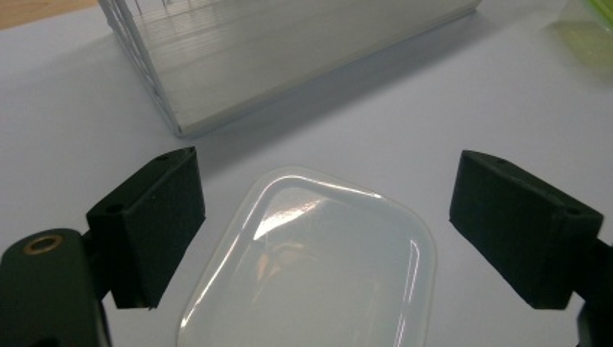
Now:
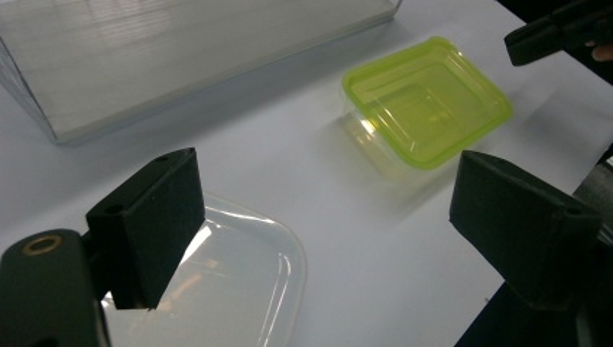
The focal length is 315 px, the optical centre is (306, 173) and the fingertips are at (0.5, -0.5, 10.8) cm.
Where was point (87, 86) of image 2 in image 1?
[201, 84]
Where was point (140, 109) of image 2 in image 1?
[246, 104]
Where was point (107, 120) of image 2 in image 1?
[220, 115]
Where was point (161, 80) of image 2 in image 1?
[261, 78]
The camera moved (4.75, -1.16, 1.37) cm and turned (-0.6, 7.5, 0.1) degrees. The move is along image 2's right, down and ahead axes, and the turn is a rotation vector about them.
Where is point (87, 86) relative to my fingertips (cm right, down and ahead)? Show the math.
In image 1: (201, 84)
Lens distortion: small
Without the rotation = (201, 84) rotated by (0.6, -7.5, -0.1) degrees = (152, 76)
Disparity in x = 152 - 87 = 65 px
Pixels from centre = 152 - 306 = -154 px
Depth = (focal length * move right - pixels from centre * move ahead) / disparity = (315 * 4.75 - (-154) * 1.37) / 65 = (1496.25 - (-210.98)) / 65 = 1707.23 / 65 = 26.3 cm
Right of the camera ≈ -18.5 cm
Down from the camera ≈ -7.4 cm
Offset = (right, down, depth) - fingertips = (-18.5, -7.4, 26.3) - (0.5, -0.5, 10.8) = (-19.0, -6.9, 15.5) cm
Is that point where the fingertips would close? no
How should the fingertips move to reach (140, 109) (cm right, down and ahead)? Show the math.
In image 1: (246, 104)
Lens distortion: small
Without the rotation = (246, 104) rotated by (0.6, -7.5, -0.1) degrees = (202, 98)
Disparity in x = 202 - 140 = 62 px
Pixels from centre = 202 - 306 = -104 px
Depth = (focal length * move right - pixels from centre * move ahead) / disparity = (315 * 4.75 - (-104) * 1.37) / 62 = (1496.25 - (-142.48)) / 62 = 1638.73 / 62 = 26.4 cm
Right of the camera ≈ -14.0 cm
Down from the camera ≈ -5.5 cm
Offset = (right, down, depth) - fingertips = (-14.0, -5.5, 26.4) - (0.5, -0.5, 10.8) = (-14.5, -5.0, 15.6) cm
Is that point where the fingertips would close? no
